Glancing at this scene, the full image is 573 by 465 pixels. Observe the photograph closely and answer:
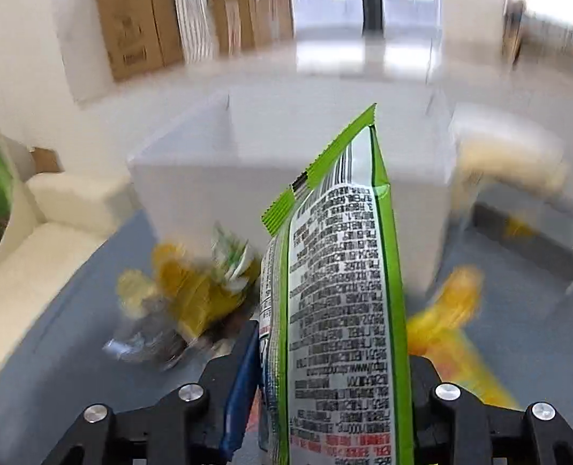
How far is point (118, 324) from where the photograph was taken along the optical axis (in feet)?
0.938

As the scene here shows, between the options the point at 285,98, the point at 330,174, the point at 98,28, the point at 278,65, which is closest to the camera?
the point at 330,174

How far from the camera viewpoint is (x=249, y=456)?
181 millimetres

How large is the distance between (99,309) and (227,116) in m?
0.311

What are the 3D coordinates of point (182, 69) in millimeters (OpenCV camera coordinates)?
(-263, -400, 715)

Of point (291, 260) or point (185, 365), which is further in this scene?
point (185, 365)

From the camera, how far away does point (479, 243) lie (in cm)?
30.5

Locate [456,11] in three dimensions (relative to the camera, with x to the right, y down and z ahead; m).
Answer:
(0.396, -0.549, 0.590)

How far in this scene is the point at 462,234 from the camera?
321 millimetres

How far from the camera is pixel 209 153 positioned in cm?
42.6

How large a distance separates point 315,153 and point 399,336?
39.8 centimetres

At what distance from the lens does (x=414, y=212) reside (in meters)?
0.223

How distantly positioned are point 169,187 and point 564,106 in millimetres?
550

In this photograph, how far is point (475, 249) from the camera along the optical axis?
11.80 inches

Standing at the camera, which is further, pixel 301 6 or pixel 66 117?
pixel 301 6

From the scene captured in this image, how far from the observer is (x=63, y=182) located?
0.931m

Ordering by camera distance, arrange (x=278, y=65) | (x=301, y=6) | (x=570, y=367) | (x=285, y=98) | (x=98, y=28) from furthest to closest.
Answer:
1. (x=301, y=6)
2. (x=98, y=28)
3. (x=278, y=65)
4. (x=285, y=98)
5. (x=570, y=367)

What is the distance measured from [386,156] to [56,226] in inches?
45.36

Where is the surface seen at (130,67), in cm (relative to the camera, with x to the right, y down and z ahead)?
(-47.7, -49.4, 81.9)

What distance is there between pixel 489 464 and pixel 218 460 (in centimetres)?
5.9

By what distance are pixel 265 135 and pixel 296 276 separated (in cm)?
39.2

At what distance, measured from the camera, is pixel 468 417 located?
5.7 centimetres

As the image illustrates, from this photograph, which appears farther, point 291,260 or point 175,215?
point 175,215
